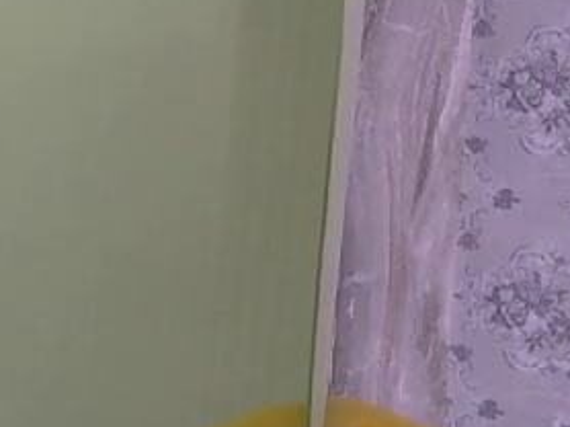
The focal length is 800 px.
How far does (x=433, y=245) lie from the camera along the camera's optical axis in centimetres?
39.1

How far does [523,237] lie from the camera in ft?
1.390

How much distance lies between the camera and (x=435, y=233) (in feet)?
1.283

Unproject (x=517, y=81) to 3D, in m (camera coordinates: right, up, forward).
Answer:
(0.123, 0.070, 0.416)

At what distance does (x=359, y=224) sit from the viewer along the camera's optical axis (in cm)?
32.7

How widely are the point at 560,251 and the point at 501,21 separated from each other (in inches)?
4.90

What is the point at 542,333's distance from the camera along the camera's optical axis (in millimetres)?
424

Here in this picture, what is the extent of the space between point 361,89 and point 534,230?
6.16 inches

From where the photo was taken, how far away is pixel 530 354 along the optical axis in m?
0.430

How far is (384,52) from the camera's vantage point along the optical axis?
327 mm

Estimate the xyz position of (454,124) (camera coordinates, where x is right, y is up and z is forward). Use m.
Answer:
(0.084, 0.045, 0.395)

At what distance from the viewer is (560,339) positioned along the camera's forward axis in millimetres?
420

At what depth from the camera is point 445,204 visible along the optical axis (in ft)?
1.311

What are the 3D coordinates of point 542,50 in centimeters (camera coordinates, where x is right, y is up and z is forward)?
(13.3, 8.5, 40.7)
